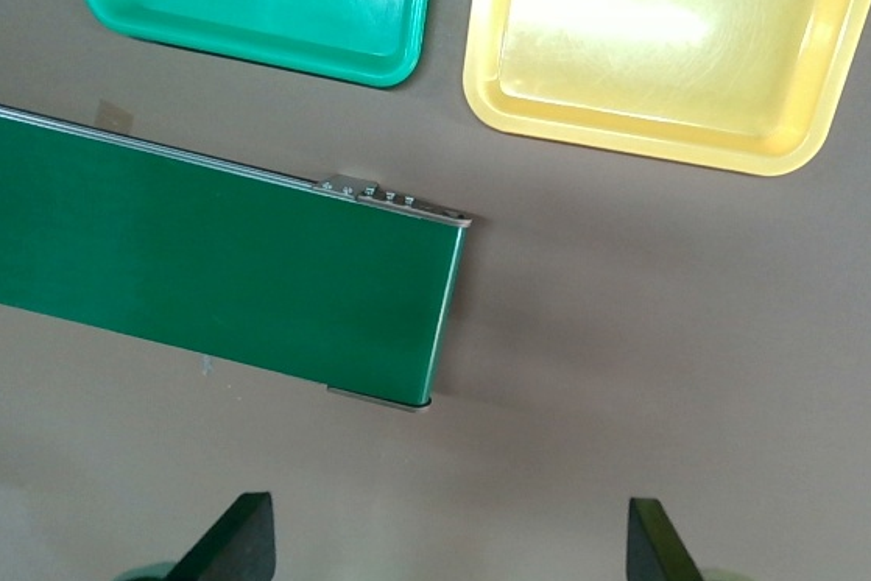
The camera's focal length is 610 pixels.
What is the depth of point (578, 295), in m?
0.51
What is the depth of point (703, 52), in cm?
44.1
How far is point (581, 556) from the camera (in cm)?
60.0
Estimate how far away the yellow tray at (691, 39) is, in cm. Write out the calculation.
Physical span: about 26.6 cm
Opposite edges: (468, 45), (854, 45)
Span in the image = 854 - 468 = 386 px
Distance from the camera = focal length * physical span / span in the image = 610 * 26.6 / 386 = 42.0 cm
